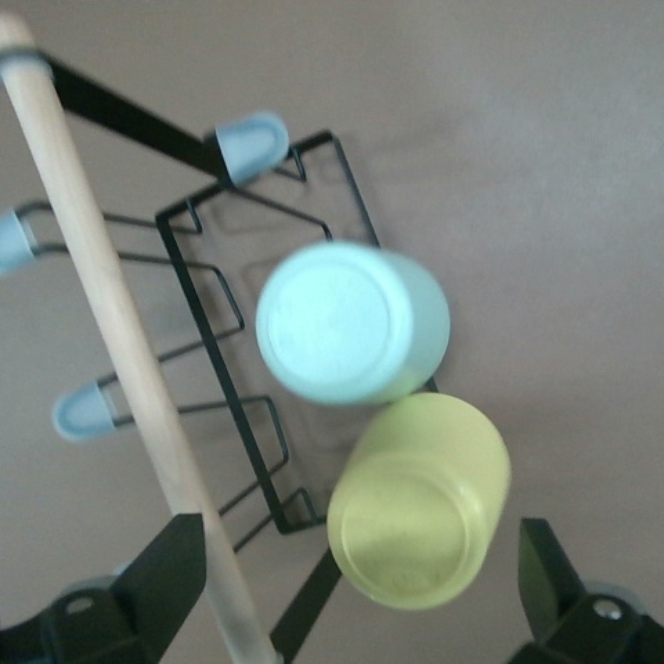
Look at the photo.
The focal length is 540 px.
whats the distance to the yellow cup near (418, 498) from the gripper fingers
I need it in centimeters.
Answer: 2.0 centimeters
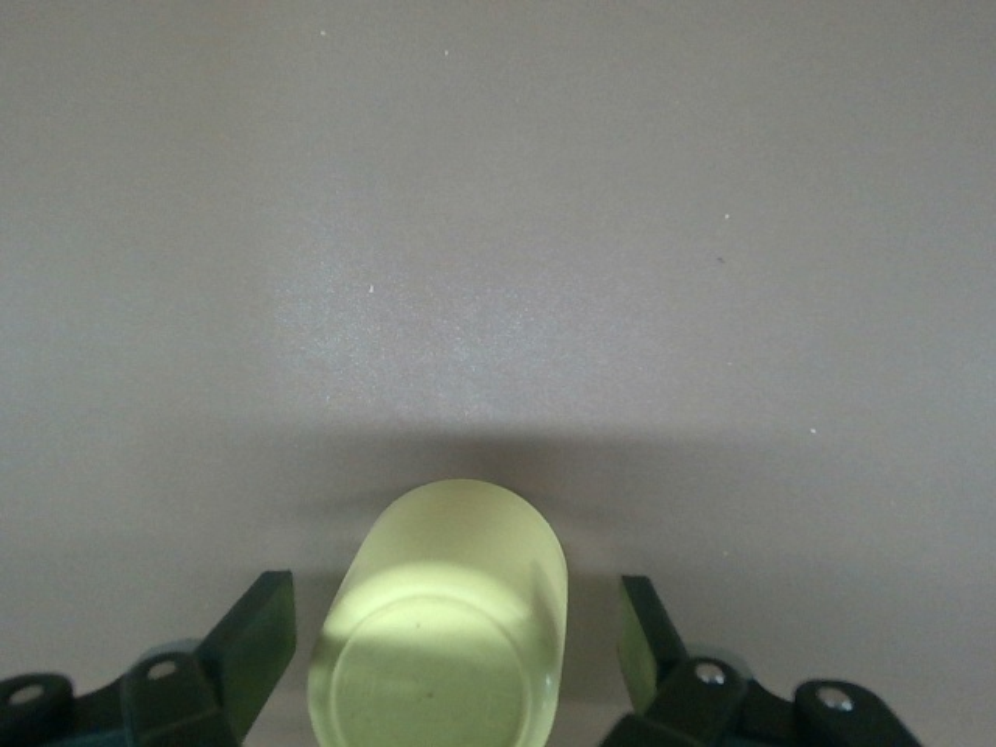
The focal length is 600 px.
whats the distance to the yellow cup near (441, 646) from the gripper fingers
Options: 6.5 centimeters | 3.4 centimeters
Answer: 3.4 centimeters
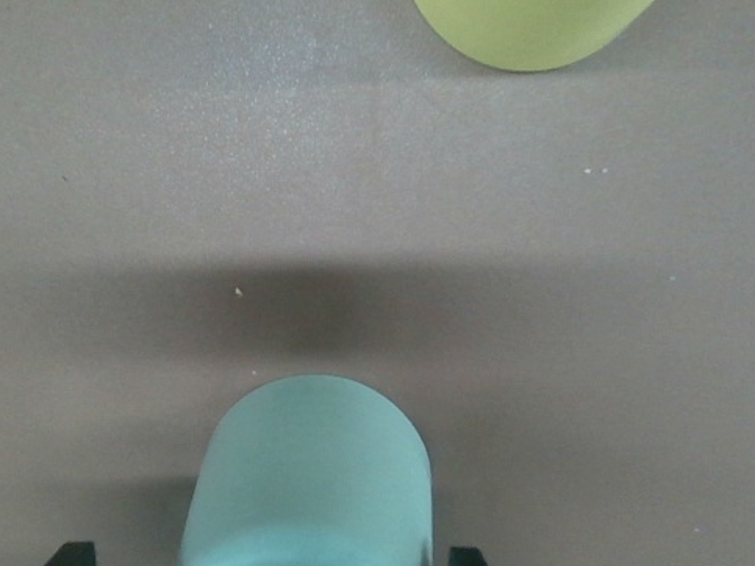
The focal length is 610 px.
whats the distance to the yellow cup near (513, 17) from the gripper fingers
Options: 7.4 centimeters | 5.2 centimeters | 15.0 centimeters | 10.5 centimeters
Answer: 15.0 centimeters
